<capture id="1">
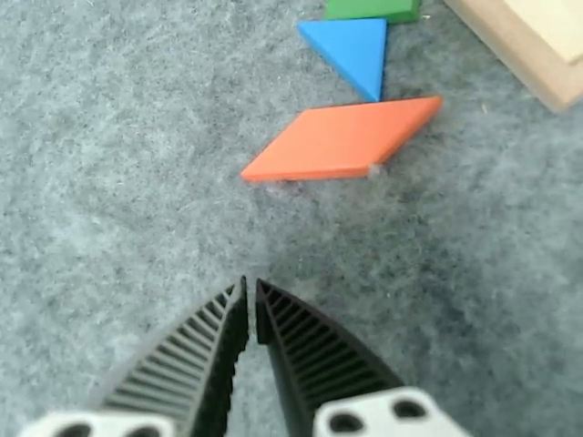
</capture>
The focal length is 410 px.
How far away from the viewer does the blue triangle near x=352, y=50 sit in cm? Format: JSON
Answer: {"result_cm": 13.7}
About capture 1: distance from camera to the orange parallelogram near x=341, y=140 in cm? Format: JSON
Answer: {"result_cm": 13.4}
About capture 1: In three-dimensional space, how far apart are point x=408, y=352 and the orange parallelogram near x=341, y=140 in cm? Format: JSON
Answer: {"result_cm": 6.9}
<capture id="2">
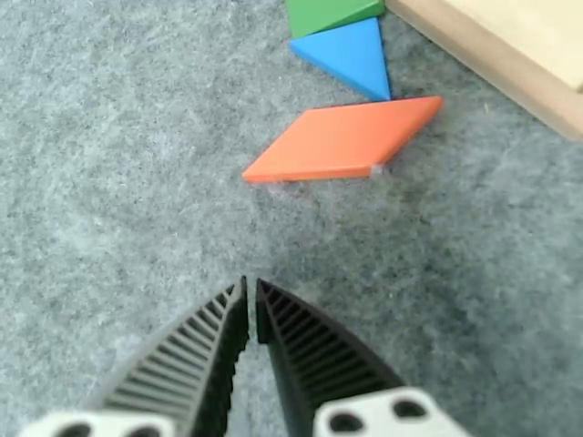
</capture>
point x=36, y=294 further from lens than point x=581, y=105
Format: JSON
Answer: {"result": true}
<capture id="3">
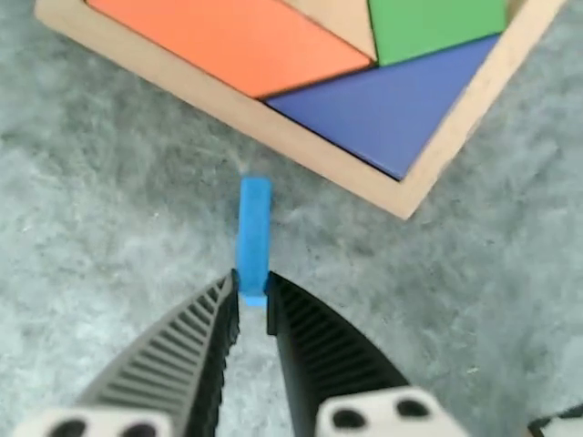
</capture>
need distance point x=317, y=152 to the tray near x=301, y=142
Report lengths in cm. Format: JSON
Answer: {"result_cm": 0.7}
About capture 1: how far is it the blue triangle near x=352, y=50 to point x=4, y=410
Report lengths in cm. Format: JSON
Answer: {"result_cm": 19.0}
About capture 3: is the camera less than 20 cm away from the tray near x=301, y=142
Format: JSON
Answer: {"result": true}
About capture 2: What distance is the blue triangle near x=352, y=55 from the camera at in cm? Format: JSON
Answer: {"result_cm": 13.8}
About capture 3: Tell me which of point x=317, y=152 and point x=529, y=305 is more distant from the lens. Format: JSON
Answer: {"result": "point x=529, y=305"}
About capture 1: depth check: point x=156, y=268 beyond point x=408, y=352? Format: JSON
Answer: {"result": true}
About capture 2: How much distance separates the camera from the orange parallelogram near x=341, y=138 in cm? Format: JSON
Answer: {"result_cm": 13.1}
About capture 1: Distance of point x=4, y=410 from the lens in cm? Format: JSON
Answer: {"result_cm": 16.3}
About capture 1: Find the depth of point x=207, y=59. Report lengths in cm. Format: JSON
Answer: {"result_cm": 15.8}
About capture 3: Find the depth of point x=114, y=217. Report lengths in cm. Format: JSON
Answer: {"result_cm": 15.0}
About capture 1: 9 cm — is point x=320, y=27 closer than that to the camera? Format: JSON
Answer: {"result": false}
